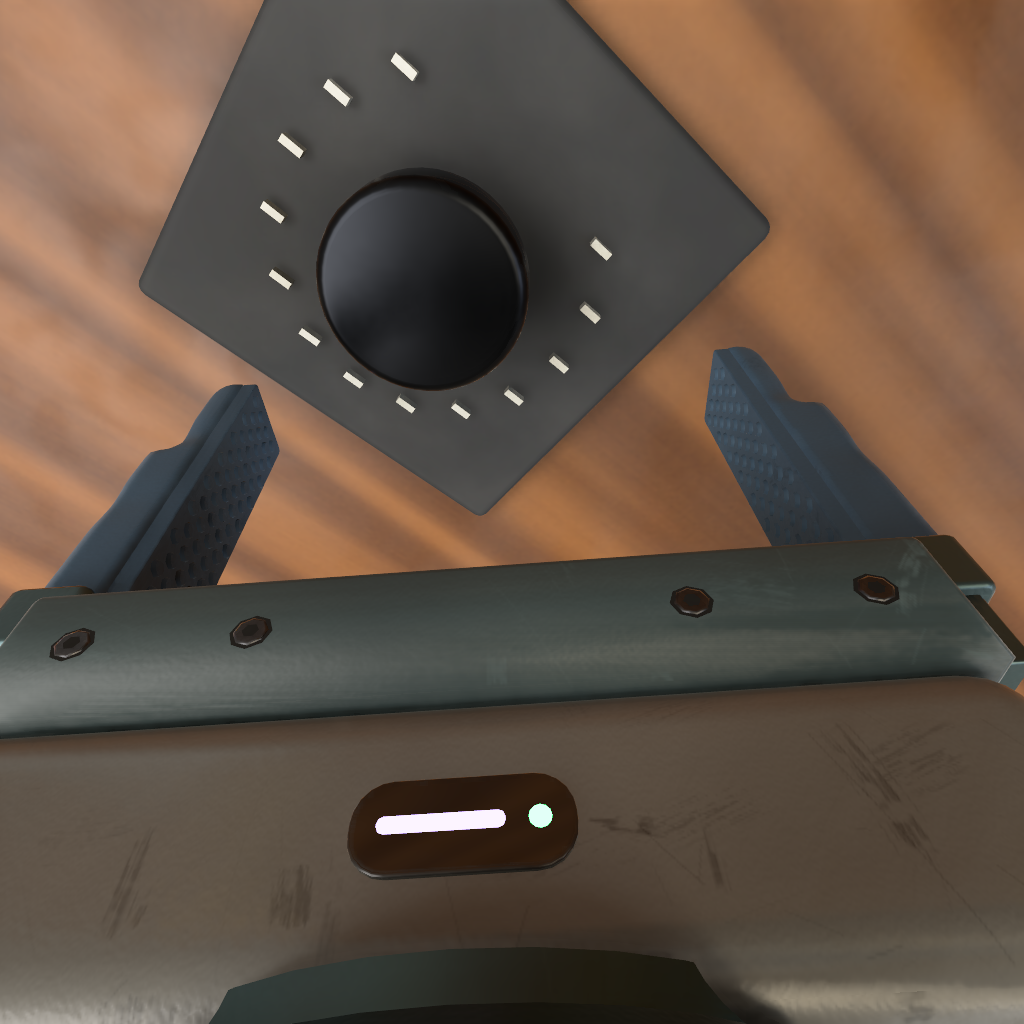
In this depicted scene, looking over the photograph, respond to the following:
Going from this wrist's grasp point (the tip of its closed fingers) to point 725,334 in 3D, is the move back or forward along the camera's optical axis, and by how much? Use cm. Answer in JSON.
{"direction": "forward", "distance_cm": 3.2}

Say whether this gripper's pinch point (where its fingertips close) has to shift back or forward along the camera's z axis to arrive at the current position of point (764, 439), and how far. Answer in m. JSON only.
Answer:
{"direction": "back", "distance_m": 0.035}

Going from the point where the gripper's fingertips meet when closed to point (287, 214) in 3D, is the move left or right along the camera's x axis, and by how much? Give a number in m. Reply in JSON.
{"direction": "left", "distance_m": 0.055}

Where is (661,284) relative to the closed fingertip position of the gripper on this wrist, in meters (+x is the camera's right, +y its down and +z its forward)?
(0.048, -0.036, 0.017)

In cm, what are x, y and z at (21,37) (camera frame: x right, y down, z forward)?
(-12.1, -11.7, 15.7)

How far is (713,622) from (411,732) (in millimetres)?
34

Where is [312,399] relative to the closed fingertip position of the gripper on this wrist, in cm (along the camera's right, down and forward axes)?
(-5.8, -0.8, 4.4)

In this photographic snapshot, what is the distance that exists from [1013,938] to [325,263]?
0.159m

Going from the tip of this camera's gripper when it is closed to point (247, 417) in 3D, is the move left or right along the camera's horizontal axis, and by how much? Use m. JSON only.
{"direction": "left", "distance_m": 0.055}

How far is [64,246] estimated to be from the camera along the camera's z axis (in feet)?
0.614

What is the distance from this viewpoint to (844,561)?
0.248 feet

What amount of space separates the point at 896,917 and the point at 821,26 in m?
0.181

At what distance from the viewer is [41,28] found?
15.6 cm

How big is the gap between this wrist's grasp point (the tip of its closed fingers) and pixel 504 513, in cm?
8.2

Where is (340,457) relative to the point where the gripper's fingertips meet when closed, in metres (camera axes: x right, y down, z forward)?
(-0.055, 0.008, 0.065)

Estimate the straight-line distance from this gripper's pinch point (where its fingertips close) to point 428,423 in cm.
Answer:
5.2

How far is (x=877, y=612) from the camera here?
69 mm

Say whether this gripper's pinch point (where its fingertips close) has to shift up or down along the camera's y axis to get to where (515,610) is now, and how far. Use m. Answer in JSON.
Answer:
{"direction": "down", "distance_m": 0.039}

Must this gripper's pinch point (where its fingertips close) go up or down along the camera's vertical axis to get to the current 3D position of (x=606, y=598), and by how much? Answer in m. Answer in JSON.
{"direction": "down", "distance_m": 0.038}

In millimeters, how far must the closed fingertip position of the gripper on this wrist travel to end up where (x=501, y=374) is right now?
39
